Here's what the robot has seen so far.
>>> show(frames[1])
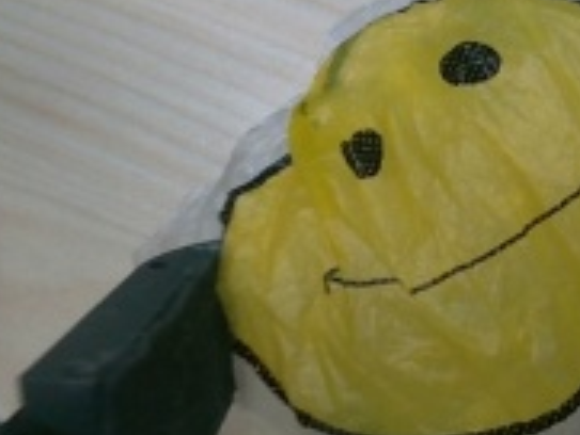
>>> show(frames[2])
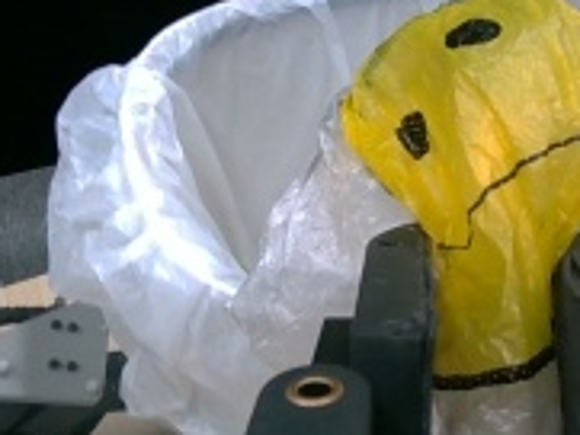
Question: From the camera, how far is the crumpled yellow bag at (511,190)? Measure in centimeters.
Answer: 8.9 centimeters.

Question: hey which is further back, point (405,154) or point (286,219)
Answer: Point (286,219) is deeper.

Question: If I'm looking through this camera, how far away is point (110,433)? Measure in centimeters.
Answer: Point (110,433) sits about 44.1 centimeters away.

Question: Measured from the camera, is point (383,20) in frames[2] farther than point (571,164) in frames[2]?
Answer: Yes

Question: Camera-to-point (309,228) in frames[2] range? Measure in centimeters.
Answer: About 12.9 centimeters from the camera.

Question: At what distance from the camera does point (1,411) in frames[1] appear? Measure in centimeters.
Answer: Close to 15.2 centimeters.

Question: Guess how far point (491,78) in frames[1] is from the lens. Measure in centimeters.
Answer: I'd say 7.9 centimeters.

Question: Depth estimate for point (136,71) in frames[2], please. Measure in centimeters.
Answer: The depth is 28.0 centimeters.

